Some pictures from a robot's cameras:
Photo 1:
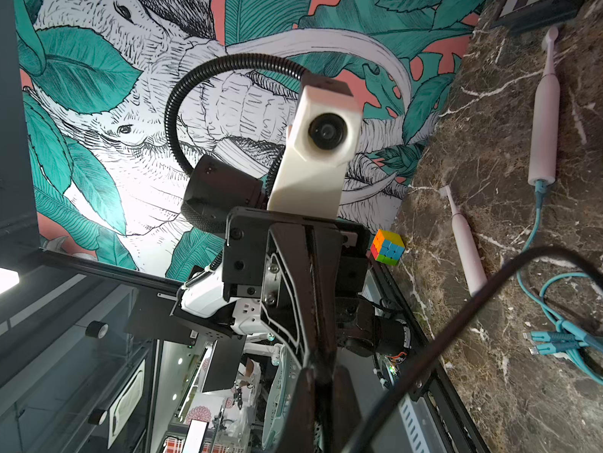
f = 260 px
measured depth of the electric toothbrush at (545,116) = 29.1 centimeters
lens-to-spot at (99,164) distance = 68.1 centimeters
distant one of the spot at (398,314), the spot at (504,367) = the spot at (398,314)
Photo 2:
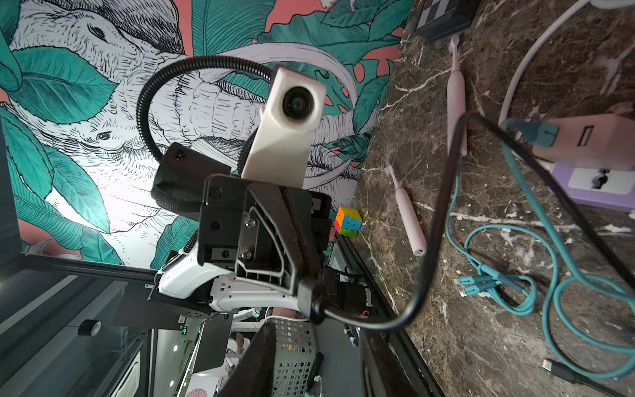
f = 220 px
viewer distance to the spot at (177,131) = 60.8 centimeters
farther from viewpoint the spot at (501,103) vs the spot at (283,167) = the spot at (501,103)
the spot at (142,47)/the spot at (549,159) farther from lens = the spot at (142,47)
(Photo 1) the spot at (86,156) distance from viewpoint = 67.4 centimeters
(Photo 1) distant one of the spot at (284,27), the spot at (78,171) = the spot at (78,171)
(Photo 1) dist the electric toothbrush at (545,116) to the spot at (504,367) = 28.5 centimeters
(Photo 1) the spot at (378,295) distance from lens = 63.7 centimeters
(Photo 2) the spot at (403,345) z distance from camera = 37.0 centimeters
